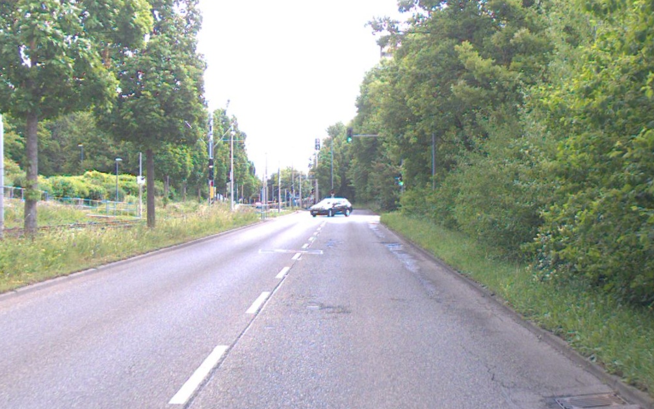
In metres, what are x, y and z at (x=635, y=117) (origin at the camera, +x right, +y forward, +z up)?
(3.01, 10.12, 0.81)

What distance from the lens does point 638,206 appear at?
8.69 m

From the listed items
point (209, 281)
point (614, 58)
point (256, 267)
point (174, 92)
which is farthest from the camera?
point (174, 92)

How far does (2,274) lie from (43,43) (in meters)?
5.11

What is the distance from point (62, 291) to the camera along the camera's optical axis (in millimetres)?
16820

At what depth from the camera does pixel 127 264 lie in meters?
23.3

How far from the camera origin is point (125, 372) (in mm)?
9303

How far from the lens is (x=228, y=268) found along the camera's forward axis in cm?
2314

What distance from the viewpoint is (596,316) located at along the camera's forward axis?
10.5m

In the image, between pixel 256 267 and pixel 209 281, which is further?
pixel 256 267

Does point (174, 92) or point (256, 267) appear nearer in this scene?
point (256, 267)

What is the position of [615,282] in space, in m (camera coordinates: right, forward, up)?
(3.34, 12.04, -0.86)

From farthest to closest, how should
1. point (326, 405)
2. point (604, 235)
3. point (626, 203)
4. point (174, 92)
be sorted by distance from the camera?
point (174, 92), point (604, 235), point (626, 203), point (326, 405)

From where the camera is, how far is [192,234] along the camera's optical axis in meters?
37.5

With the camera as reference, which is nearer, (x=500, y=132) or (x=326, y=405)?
(x=326, y=405)

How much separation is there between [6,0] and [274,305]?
9.54 metres

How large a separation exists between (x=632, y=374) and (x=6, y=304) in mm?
9485

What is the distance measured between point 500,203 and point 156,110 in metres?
14.5

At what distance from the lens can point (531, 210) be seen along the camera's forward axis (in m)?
18.0

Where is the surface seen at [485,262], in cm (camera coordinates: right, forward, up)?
(314, 2061, -109)

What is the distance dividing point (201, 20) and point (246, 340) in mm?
25019

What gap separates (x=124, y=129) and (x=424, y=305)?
842 inches

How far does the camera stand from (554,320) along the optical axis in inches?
456
